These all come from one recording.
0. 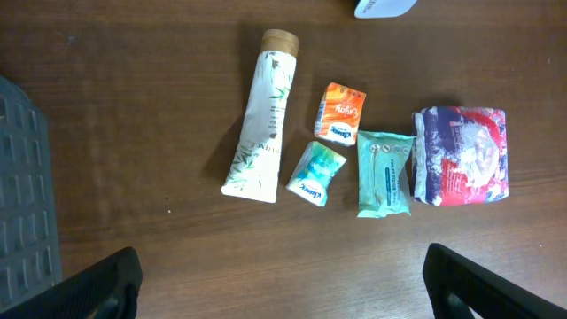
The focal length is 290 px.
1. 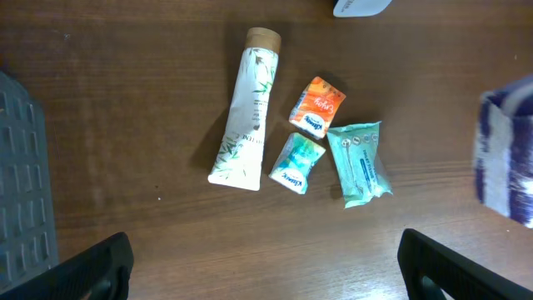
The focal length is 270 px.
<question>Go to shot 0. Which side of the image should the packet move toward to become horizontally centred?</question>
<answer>left</answer>
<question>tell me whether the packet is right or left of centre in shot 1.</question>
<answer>right</answer>
